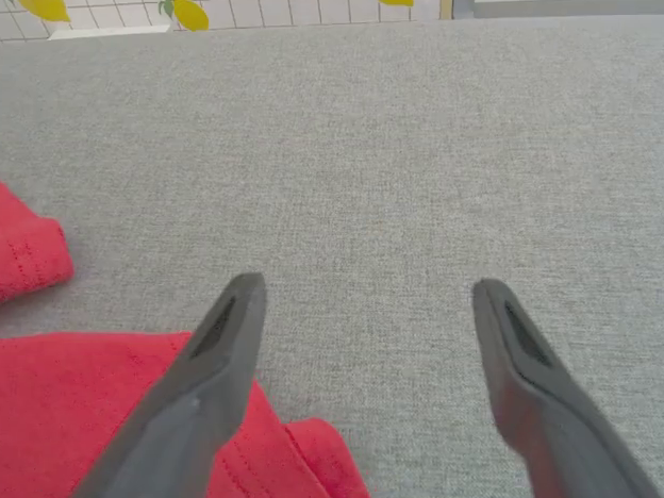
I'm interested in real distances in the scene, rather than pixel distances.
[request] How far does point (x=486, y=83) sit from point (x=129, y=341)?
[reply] 0.231 m
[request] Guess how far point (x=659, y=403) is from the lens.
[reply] 0.166 m
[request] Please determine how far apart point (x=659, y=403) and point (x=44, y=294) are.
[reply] 0.233 m
